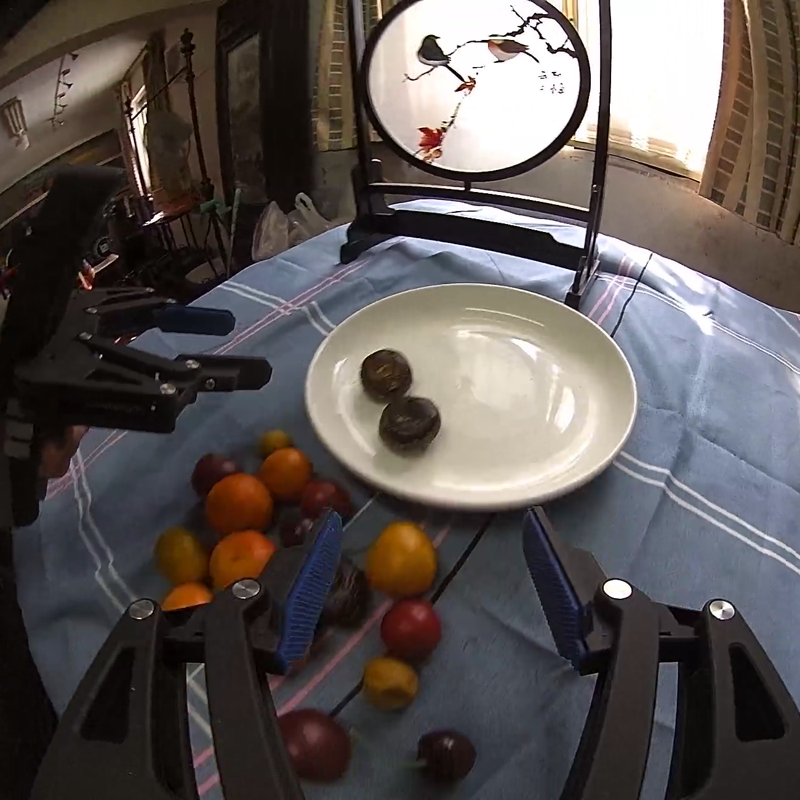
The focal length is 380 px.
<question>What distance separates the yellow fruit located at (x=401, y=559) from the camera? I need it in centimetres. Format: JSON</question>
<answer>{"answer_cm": 18.2}</answer>
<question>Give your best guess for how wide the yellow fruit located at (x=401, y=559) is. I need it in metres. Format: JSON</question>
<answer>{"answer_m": 0.038}</answer>
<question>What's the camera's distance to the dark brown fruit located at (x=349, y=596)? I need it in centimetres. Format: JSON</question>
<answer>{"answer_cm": 17.6}</answer>
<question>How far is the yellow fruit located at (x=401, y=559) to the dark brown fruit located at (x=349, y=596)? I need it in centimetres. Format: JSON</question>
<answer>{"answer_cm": 3.4}</answer>
